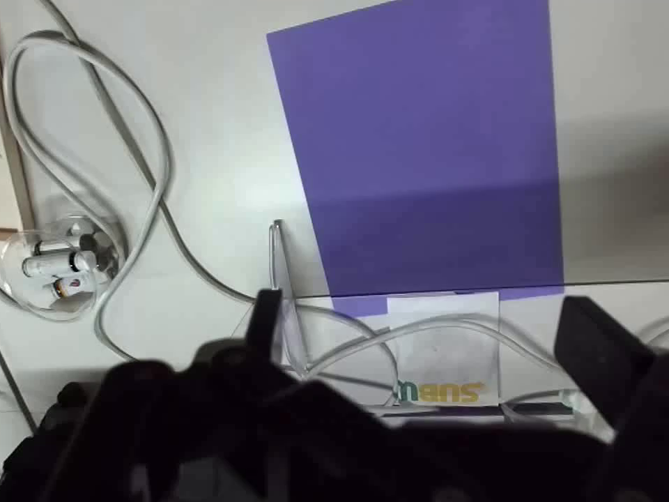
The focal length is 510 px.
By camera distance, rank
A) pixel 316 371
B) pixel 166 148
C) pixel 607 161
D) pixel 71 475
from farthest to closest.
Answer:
pixel 316 371 > pixel 166 148 > pixel 607 161 > pixel 71 475

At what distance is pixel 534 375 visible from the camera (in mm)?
612

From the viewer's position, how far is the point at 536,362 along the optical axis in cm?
60.4

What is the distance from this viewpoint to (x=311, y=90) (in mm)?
515

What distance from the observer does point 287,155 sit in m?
0.55

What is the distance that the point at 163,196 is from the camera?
587 mm

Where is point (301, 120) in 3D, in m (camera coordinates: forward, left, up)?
(0.528, 0.035, 0.135)

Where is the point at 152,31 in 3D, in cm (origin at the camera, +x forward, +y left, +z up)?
(51.3, 18.3, 22.1)

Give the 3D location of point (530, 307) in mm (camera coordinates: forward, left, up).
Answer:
(578, -220, -64)

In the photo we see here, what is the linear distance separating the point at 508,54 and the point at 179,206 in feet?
1.25

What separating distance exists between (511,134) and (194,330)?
0.45 m

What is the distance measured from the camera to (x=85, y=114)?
1.832ft

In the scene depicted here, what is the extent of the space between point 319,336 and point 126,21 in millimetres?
406

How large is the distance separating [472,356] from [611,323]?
49.3cm

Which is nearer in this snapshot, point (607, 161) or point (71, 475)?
point (71, 475)

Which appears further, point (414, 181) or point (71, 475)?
point (414, 181)

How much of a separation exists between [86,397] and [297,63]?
1.812 ft

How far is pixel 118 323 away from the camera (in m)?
0.67

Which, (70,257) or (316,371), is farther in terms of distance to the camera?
(316,371)

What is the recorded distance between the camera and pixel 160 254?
0.62m

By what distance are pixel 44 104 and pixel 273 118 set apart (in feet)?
0.85

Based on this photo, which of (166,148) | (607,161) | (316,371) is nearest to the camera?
(607,161)

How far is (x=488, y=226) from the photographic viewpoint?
1.792 ft
